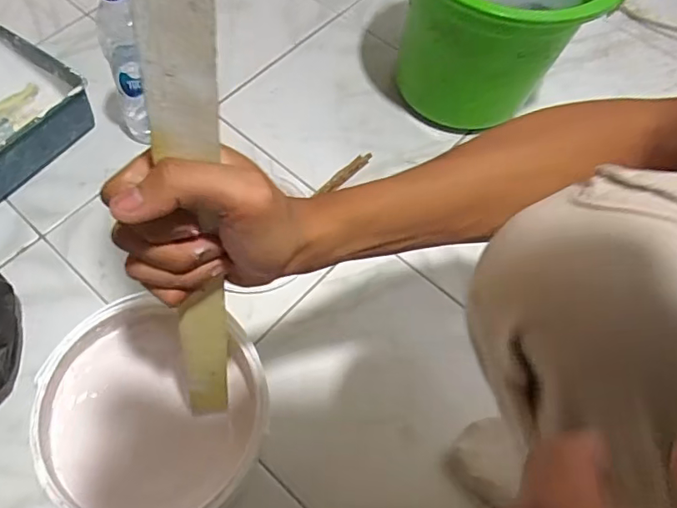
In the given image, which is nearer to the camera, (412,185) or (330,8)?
(412,185)

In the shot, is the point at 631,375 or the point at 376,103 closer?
the point at 631,375

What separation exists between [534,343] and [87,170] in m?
0.645

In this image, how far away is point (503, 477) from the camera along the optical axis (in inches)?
22.25

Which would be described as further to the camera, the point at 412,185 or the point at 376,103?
the point at 376,103

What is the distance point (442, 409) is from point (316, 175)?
0.347 meters

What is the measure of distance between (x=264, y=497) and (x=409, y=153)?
49.4 cm

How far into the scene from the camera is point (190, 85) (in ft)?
0.676

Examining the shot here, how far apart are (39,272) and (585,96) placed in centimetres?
88.1

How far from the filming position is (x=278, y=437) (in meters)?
0.573

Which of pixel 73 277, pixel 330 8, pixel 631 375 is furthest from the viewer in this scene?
pixel 330 8

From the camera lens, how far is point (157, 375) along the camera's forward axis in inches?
17.56

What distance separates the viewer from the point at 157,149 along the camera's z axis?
0.742 ft

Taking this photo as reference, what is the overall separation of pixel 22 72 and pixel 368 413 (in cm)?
69.8

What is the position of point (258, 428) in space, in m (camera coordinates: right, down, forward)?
(-0.063, 0.136, 0.407)

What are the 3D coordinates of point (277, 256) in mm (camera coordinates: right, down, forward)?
(-32, 1, 266)

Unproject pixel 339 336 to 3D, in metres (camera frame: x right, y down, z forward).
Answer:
(-0.001, 0.099, 0.641)

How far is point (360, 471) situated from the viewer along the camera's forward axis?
571 millimetres

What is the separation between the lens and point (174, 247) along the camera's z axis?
0.258m

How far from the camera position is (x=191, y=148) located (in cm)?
22.8

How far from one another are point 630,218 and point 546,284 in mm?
46

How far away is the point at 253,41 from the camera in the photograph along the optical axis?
888mm

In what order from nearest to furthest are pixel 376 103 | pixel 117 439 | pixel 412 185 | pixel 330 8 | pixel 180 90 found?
1. pixel 180 90
2. pixel 412 185
3. pixel 117 439
4. pixel 376 103
5. pixel 330 8
